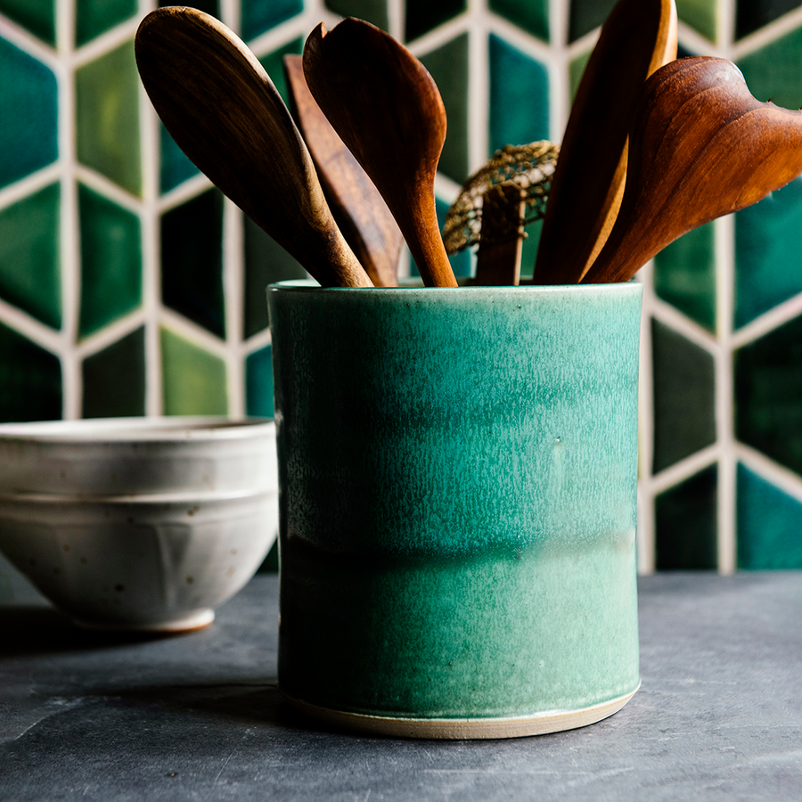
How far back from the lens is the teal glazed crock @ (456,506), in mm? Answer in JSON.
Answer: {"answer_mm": 577}
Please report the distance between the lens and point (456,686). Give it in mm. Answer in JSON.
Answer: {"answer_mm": 578}
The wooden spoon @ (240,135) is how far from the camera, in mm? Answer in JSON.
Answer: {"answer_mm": 577}
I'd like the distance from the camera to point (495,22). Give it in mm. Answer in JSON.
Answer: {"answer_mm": 847}
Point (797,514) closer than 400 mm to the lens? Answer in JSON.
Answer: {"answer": false}
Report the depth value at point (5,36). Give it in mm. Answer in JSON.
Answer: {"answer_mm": 842}
